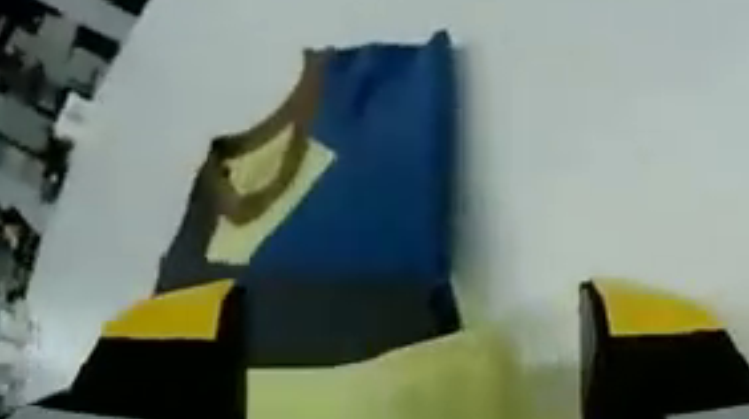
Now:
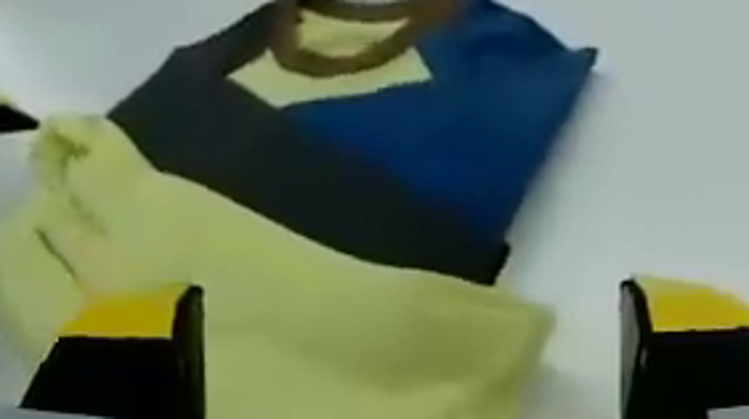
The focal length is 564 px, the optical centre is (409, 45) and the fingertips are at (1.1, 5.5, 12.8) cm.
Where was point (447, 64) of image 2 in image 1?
[341, 134]
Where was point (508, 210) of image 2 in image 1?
[437, 238]
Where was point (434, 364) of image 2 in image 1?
out of view
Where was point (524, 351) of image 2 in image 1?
[503, 387]
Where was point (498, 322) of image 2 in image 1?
[472, 368]
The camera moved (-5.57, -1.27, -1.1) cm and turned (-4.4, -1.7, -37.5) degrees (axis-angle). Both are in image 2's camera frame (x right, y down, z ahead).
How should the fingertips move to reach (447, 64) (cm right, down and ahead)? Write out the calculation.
Same point in image 1: (341, 134)
Lens distortion: small
Corrected for the turn = (341, 134) rotated by (4.4, 1.7, 37.5) degrees = (331, 39)
Disparity in x = 331 - 447 = -116 px
Pixels from centre = 331 - 409 = -78 px
Depth = (focal length × move right - pixels from centre × move ahead) / disparity = (564 × (-5.57) - (-78) × (-1.1)) / (-116) = (-3141.48 - 85.8) / (-116) = -3227.28 / (-116) = 27.8 cm
Right of the camera = (x - centre x) × depth / focal length = (447 - 409) × 27.8 / 564 = 1.9 cm
Down from the camera = (y - centre y) × depth / focal length = (64 - 45) × 27.8 / 564 = 0.9 cm
Offset = (right, down, depth) - fingertips = (1.9, 0.9, 27.8) - (1.1, 5.5, 12.8) = (0.8, -4.6, 15.0) cm
Would closing now pinch that exact spot? no
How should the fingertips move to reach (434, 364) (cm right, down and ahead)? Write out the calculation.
Same point in image 1: out of view, so can't triangulate
Estimated depth ≈ 14.7 cm
Right of the camera ≈ 0.7 cm
Down from the camera ≈ 9.4 cm
Offset = (right, down, depth) - fingertips = (0.7, 9.4, 14.7) - (1.1, 5.5, 12.8) = (-0.4, 3.9, 1.9) cm
Would closing now pinch that exact spot? no
